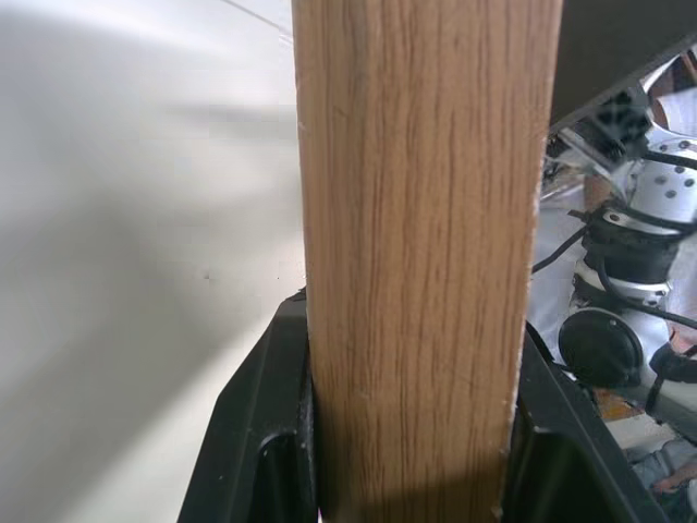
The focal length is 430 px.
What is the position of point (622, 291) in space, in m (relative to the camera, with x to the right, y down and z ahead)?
(0.200, 0.021, 0.310)

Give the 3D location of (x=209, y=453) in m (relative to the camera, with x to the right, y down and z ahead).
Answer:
(-0.019, 0.026, 0.058)

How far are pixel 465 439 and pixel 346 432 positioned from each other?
0.67 inches

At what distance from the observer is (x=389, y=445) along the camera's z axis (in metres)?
0.06

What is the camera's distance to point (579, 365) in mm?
345

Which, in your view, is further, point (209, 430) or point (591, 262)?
point (591, 262)

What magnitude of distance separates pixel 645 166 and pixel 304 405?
330 mm

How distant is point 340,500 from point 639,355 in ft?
1.14

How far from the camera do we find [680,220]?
0.30m

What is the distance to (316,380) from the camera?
6.5 centimetres

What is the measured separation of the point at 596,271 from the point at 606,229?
0.111 ft

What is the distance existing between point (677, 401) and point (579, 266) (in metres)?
0.13

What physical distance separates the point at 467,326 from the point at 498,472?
0.02 m

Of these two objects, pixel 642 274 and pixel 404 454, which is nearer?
pixel 404 454

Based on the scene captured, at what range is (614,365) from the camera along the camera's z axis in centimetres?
33.3

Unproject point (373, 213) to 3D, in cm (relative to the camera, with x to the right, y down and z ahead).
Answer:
(0.3, -0.7, 5.8)

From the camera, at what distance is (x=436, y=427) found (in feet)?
0.20

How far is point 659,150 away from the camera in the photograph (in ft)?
0.96

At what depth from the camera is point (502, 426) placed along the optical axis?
61mm

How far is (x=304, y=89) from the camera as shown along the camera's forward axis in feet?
0.20
